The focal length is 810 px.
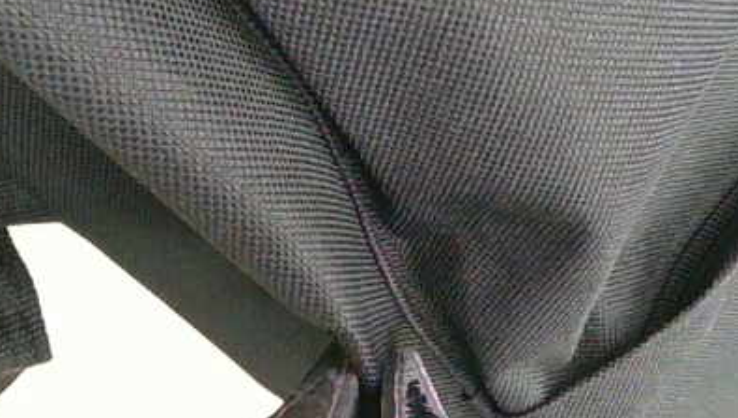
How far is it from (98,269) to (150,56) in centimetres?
9.7

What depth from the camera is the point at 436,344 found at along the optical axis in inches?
6.11

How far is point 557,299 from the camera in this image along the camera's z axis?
5.89 inches

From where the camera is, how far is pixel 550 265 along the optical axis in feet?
0.478

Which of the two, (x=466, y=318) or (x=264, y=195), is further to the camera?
(x=466, y=318)

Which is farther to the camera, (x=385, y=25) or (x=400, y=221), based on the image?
(x=400, y=221)

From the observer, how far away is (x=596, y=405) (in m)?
0.174

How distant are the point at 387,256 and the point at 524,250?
25 mm

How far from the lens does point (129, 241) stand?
0.511 ft

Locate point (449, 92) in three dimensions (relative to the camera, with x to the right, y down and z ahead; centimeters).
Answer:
(1.2, -1.8, 12.4)

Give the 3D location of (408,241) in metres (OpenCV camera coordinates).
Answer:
(0.007, 0.006, 0.147)

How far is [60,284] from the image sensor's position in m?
0.192

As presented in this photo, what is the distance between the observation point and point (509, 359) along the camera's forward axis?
15.6 centimetres

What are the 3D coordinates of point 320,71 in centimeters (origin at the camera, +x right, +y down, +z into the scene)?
(-0.7, -2.1, 12.4)

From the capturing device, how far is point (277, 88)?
0.126m

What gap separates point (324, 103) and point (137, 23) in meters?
0.031

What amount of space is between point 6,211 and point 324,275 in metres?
0.073

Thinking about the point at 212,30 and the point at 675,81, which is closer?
the point at 212,30

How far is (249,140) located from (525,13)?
0.045m

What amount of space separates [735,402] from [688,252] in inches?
3.01

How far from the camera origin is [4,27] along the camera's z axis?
0.346 feet
